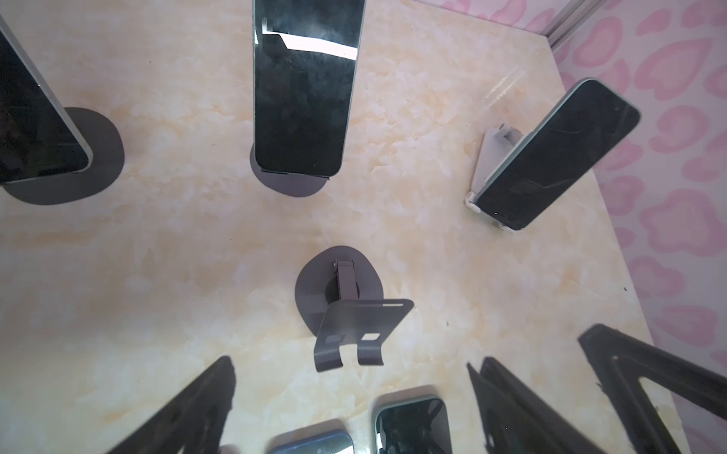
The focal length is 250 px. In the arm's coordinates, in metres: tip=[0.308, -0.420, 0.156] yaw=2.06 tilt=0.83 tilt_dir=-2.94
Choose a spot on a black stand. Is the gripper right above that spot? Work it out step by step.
Black stand: pixel (64, 188)
Where the gripper would land: (301, 342)
Error right in the picture: about -0.197 m
Error up in the picture: about 0.114 m
Picture right, in the arm's axes = (cos(yaw), sin(yaw)) = (cos(2.06), sin(2.06)) = (-0.470, 0.883)
Picture up, in the arm's axes = (-sin(yaw), cos(yaw)) = (-0.883, -0.470)
Move = error right * picture right + error up * picture up = -0.197 * (-0.470, 0.883) + 0.114 * (-0.883, -0.470) = (-0.008, -0.228) m
New position = tip + move = (0.308, -0.420) + (-0.008, -0.228) = (0.300, -0.648) m
Distance to move = sqrt((-0.008)^2 + (-0.228)^2) = 0.228 m
Lined up (within 0.02 m)? 0.228 >= 0.02, so no
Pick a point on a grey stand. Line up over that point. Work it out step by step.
Grey stand: pixel (347, 313)
Where the gripper would land: (301, 342)
Error right in the picture: about 0.017 m
Error up in the picture: about 0.021 m
Picture right, in the arm's axes = (cos(yaw), sin(yaw)) = (cos(2.06), sin(2.06)) = (-0.470, 0.883)
Picture up, in the arm's axes = (-sin(yaw), cos(yaw)) = (-0.883, -0.470)
Move = error right * picture right + error up * picture up = 0.017 * (-0.470, 0.883) + 0.021 * (-0.883, -0.470) = (-0.027, 0.005) m
New position = tip + move = (0.308, -0.420) + (-0.027, 0.005) = (0.281, -0.415) m
Distance to move = sqrt((-0.027)^2 + 0.005^2) = 0.027 m
Lined up already (within 0.02 m)? 0.027 >= 0.02, so no
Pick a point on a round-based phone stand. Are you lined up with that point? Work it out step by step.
Round-based phone stand: pixel (316, 284)
Where the gripper would land: (301, 342)
Error right in the picture: about 0.011 m
Error up in the picture: about 0.047 m
Picture right, in the arm's axes = (cos(yaw), sin(yaw)) = (cos(2.06), sin(2.06)) = (-0.470, 0.883)
Picture up, in the arm's axes = (-sin(yaw), cos(yaw)) = (-0.883, -0.470)
Move = error right * picture right + error up * picture up = 0.011 * (-0.470, 0.883) + 0.047 * (-0.883, -0.470) = (-0.047, -0.012) m
New position = tip + move = (0.308, -0.420) + (-0.047, -0.012) = (0.261, -0.432) m
Distance to move = sqrt((-0.047)^2 + (-0.012)^2) = 0.049 m
Lined up (within 0.02 m)? 0.049 >= 0.02, so no
